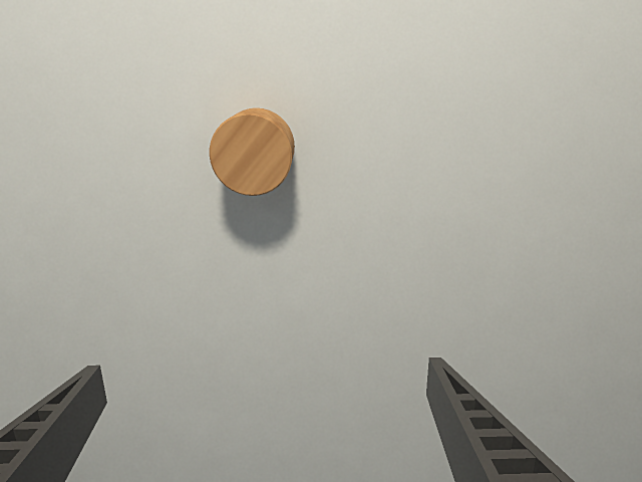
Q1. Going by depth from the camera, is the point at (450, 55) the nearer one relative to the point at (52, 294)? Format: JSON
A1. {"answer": true}

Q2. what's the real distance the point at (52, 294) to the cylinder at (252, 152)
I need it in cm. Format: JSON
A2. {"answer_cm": 17.8}

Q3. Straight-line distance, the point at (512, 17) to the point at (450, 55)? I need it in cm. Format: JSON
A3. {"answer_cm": 3.8}

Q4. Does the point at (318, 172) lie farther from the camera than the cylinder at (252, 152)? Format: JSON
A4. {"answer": true}

